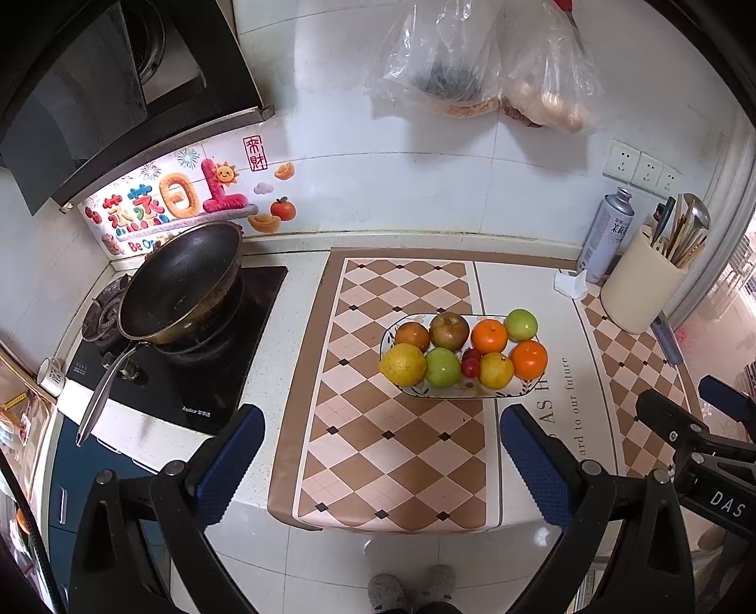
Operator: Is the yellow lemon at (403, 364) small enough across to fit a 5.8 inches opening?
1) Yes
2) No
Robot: 1)
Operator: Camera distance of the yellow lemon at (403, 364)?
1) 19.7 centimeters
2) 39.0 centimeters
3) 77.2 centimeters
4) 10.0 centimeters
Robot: 2)
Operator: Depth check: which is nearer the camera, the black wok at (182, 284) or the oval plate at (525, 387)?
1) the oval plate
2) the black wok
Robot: 1)
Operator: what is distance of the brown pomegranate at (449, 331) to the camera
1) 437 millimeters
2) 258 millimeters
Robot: 1)
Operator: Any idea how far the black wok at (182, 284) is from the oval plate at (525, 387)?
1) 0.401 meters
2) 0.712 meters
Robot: 2)
